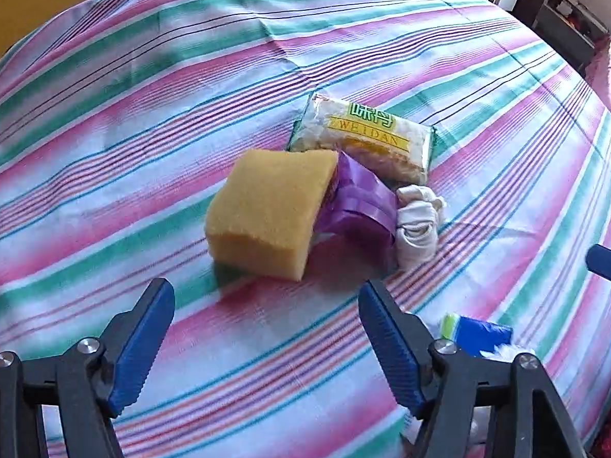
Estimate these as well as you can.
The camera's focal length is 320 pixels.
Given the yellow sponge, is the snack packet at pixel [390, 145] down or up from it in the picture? up
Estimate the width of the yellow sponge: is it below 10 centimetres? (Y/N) Y
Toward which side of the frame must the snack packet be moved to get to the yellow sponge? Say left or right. left
